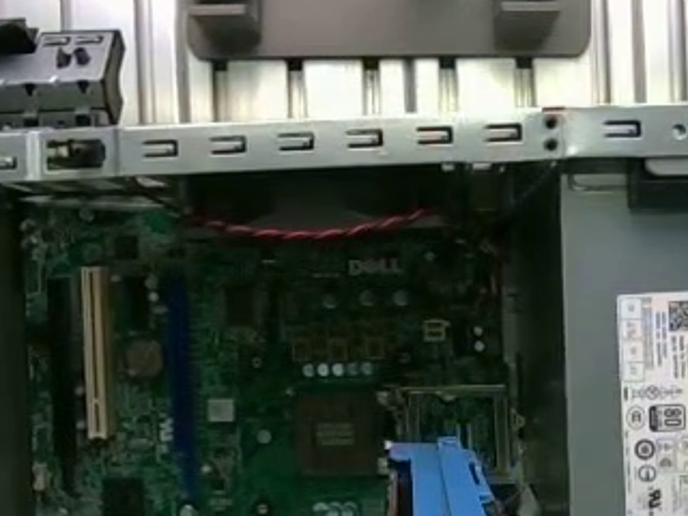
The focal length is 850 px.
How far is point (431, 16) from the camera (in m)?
0.438
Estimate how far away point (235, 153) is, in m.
0.273
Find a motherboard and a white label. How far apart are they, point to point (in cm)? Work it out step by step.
Motherboard: pixel (224, 381), depth ~ 43.3 cm
White label: pixel (684, 338), depth ~ 28.5 cm
Gap across the image ~ 18.7 cm
Depth gap = 43.3 - 28.5 = 14.8 cm
Total distance = sqrt(gap across the image**2 + depth gap**2) = sqrt(18.7**2 + 14.8**2) = 23.8 cm
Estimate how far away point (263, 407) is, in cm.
43.3
